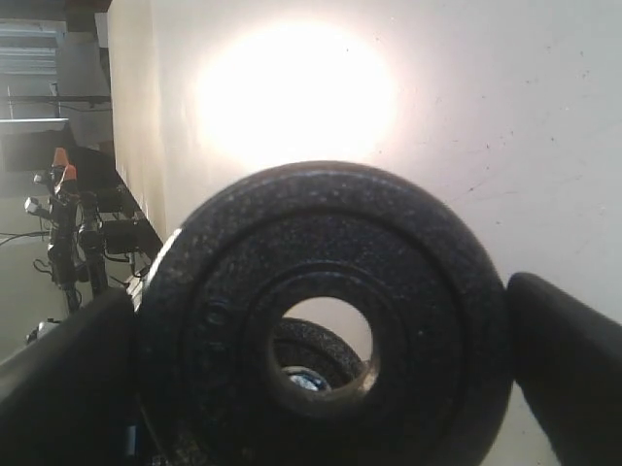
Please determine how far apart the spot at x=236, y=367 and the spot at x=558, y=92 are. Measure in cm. Roughly 16 centimeters.
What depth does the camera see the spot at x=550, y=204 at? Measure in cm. 19 centimeters from the camera.
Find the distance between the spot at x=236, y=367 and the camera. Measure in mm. Looks like 99 millimeters.
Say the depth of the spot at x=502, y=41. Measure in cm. It's roughly 21 centimeters from the lens.
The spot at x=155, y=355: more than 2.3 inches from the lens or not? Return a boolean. True
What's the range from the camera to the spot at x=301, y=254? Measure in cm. 10 centimeters, roughly.
